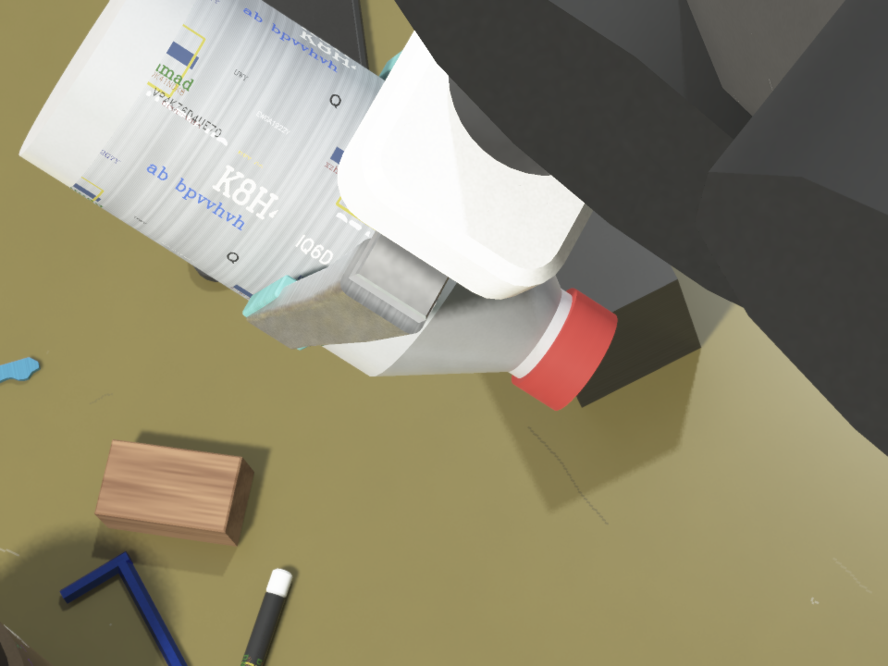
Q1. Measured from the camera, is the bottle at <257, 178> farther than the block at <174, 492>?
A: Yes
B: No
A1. B

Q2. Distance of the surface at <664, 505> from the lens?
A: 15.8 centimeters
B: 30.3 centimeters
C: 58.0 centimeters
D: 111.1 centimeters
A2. D

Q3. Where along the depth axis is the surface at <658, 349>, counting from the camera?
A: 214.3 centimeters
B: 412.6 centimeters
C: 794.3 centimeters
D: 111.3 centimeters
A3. D

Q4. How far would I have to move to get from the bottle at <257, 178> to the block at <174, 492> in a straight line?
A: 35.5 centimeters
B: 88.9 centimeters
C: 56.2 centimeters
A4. A

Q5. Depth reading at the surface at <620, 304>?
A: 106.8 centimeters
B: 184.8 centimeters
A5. A

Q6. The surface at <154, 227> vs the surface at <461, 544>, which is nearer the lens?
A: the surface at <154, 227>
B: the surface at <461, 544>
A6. A

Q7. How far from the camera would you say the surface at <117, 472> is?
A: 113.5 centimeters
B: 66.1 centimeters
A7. A

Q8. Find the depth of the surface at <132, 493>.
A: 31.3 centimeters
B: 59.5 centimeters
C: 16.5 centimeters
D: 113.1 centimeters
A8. D

